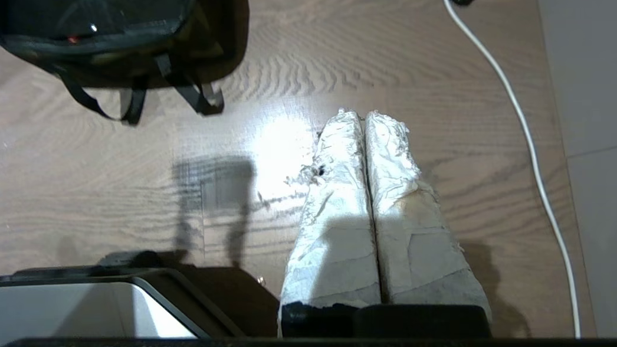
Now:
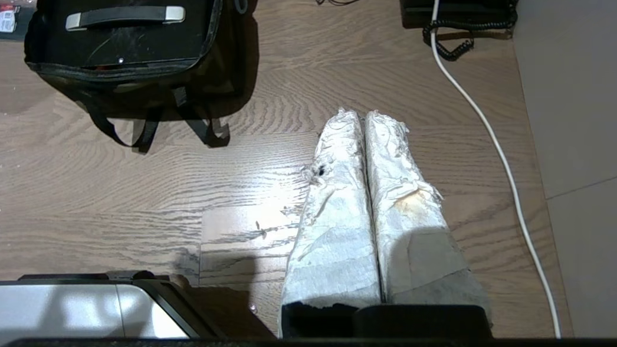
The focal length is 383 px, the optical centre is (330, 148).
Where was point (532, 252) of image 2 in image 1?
[549, 214]
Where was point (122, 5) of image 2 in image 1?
out of view
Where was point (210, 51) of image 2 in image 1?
[192, 12]
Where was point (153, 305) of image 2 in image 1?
[152, 303]
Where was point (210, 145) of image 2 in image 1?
[204, 113]
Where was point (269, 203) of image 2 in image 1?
[270, 173]
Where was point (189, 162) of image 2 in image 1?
[183, 133]
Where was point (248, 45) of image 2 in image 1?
out of view
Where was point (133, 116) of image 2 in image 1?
[118, 85]
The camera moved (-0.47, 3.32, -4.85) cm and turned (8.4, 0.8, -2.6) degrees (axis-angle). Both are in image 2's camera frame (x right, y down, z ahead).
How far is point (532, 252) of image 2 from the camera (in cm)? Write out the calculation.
Same point in image 1: (549, 214)
Lens distortion: small
With the camera's turn undone = (549, 214) rotated by (-8.4, -0.8, 2.6) degrees = (546, 283)
Shift in y = 283 − 252 = 31 px
Pixels from centre = 283 − 148 = 135 px
Depth = (focal length × move down − pixels from centre × move ahead) ÷ shift = (383 × 3.32 − 135 × (-4.85)) ÷ 31 = (1271.56 − (-654.75)) ÷ 31 = 1926.31 ÷ 31 = 62.1 cm
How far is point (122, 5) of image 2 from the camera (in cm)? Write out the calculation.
Same point in image 1: out of view, so can't triangulate
Depth by eye ≈ 62.6 cm
